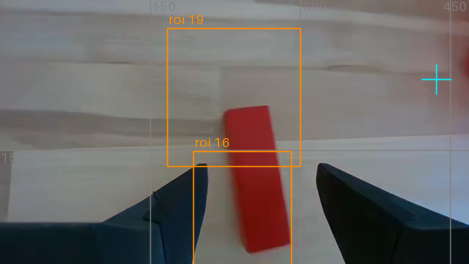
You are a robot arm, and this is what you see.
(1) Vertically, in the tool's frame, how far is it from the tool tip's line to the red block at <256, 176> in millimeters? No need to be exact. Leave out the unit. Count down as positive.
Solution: 11
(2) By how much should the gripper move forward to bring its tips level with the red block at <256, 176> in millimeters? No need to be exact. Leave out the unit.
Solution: 18
